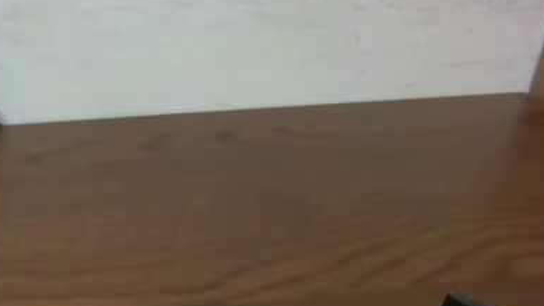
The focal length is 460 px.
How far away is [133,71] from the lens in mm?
563

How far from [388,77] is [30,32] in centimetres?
46.9

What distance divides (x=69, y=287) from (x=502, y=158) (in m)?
0.461

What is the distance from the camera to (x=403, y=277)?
1.161 feet

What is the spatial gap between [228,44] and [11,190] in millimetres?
312

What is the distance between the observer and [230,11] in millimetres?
561

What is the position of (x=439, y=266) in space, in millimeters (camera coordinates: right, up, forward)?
(127, -87, 367)

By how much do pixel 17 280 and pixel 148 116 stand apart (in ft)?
1.028

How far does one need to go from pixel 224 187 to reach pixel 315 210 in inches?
3.58

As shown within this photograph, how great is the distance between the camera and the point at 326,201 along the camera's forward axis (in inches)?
17.16

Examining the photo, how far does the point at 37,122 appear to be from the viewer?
56.0cm

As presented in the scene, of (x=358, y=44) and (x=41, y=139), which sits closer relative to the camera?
(x=41, y=139)

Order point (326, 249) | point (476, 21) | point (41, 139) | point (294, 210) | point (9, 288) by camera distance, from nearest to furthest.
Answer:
point (9, 288)
point (326, 249)
point (294, 210)
point (41, 139)
point (476, 21)

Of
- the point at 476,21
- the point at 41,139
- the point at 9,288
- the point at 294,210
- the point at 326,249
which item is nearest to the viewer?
the point at 9,288

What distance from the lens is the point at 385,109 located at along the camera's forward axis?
2.099 ft

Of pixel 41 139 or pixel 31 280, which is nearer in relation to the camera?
pixel 31 280

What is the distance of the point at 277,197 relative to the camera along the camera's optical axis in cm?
43.8

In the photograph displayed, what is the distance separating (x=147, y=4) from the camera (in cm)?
53.2

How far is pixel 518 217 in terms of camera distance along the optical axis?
435 millimetres

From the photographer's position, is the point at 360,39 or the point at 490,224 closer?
the point at 490,224

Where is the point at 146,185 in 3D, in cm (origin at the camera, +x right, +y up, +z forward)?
(-12.7, -3.2, 44.4)

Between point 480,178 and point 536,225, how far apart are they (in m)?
0.080

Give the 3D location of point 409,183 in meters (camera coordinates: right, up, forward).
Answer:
(0.133, -0.031, 0.476)
